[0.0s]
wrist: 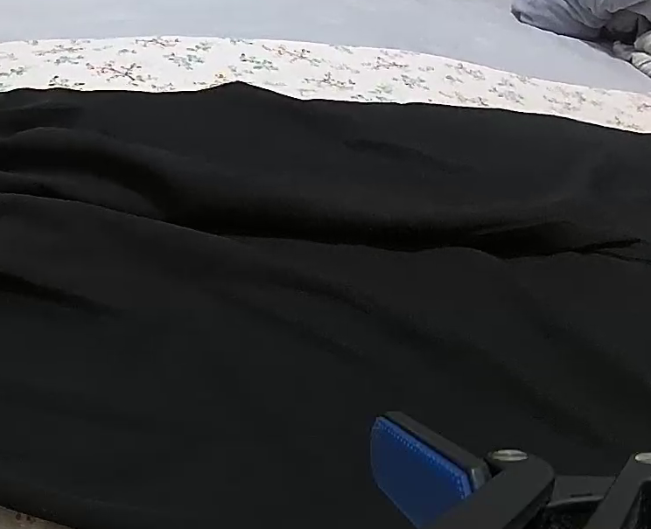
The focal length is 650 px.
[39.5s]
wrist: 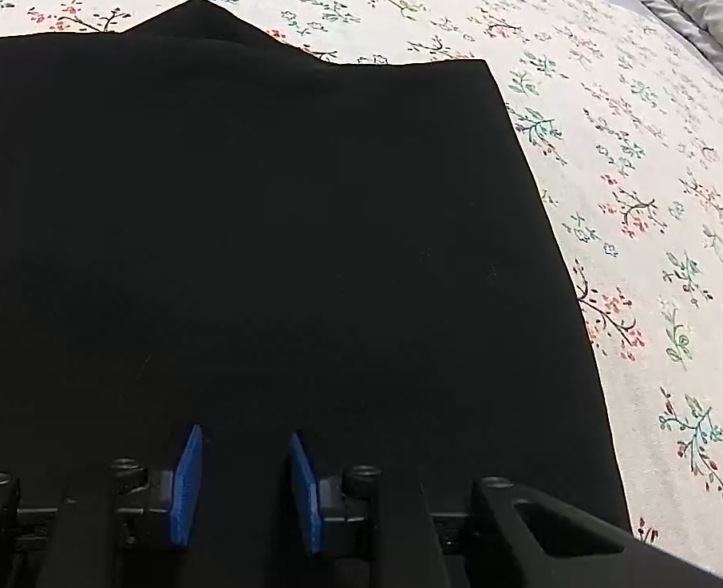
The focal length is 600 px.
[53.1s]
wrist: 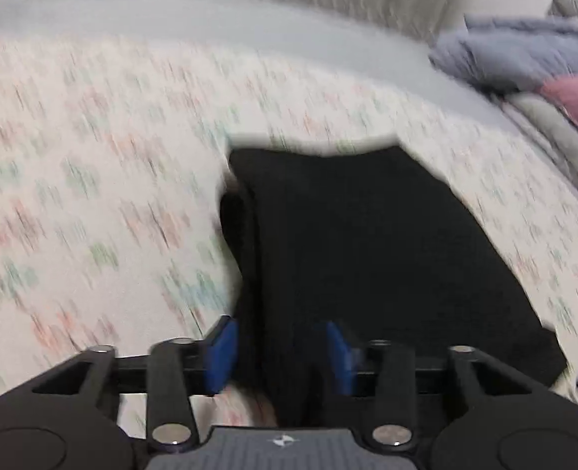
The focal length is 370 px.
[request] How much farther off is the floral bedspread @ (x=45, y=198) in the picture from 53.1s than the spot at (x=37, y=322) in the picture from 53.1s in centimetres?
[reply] 6.2 cm more distance.
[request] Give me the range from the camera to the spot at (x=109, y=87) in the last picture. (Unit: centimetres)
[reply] Estimated at 35.6 cm.
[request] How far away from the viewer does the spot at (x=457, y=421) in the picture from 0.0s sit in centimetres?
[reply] I'd estimate 26.5 cm.
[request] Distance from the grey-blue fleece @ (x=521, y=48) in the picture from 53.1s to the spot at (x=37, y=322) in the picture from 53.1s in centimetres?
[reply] Straight line: 117.7 cm.
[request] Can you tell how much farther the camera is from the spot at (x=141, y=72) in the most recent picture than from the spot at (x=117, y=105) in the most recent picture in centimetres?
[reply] By about 6.2 cm.
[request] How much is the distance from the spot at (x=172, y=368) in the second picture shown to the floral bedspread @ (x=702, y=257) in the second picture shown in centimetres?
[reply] ~29.1 cm
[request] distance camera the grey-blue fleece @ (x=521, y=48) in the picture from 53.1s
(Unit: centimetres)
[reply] The camera is 79.9 cm from the grey-blue fleece @ (x=521, y=48) in the picture from 53.1s.
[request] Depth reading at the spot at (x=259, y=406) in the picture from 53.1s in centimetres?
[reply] Maybe 17.3 cm.
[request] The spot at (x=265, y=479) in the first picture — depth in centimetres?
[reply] Depth: 22.4 cm.
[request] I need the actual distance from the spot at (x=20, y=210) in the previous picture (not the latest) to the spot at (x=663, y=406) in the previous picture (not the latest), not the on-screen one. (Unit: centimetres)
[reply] I'd say 23.9 cm.
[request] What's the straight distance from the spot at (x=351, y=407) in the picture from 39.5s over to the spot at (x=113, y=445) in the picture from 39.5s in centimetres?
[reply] Approximately 6.1 cm.
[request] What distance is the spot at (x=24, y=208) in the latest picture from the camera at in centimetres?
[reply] I'd estimate 21.6 cm.
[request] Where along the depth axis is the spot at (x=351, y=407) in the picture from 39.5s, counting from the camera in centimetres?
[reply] It's 15.0 cm away.
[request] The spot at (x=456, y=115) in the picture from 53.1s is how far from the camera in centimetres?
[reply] 60.9 cm, roughly.
